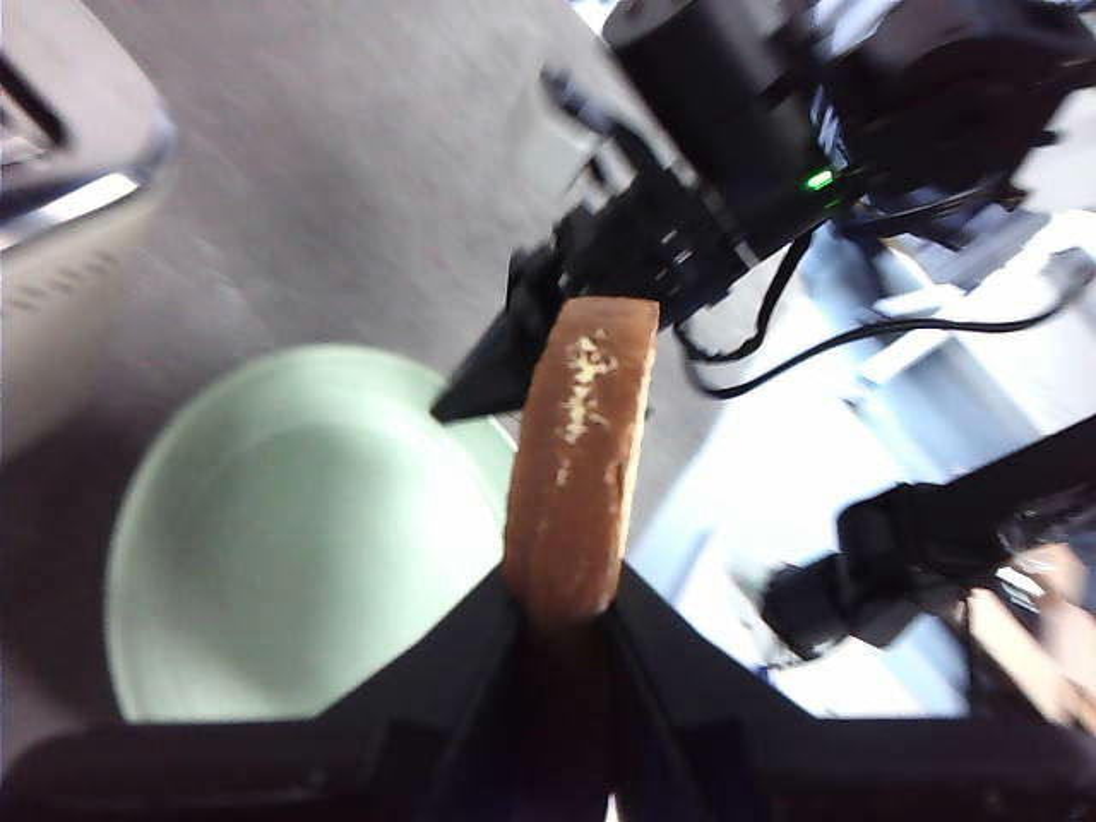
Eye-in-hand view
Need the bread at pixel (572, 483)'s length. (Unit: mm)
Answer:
48
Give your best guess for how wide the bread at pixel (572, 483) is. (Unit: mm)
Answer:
16
